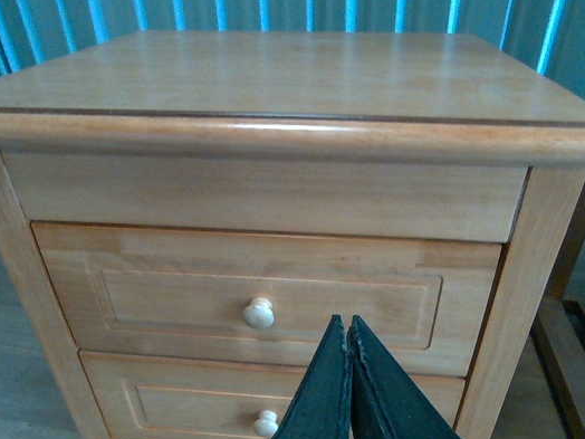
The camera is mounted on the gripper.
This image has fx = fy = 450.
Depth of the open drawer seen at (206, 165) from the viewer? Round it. can't see any open drawer
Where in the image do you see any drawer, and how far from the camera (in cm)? (255, 293), 36cm
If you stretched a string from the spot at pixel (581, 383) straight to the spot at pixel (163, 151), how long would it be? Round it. 66cm
